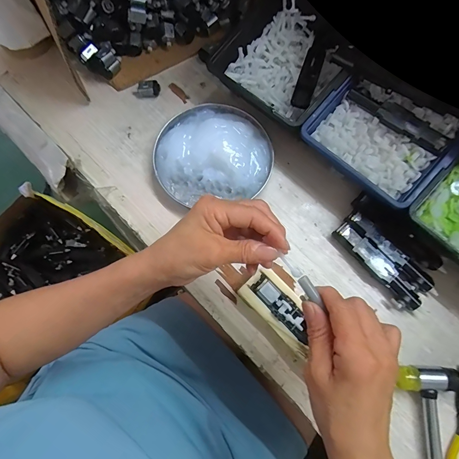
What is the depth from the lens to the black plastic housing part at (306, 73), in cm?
37.7
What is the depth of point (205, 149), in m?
0.371
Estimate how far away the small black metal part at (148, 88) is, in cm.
41.3
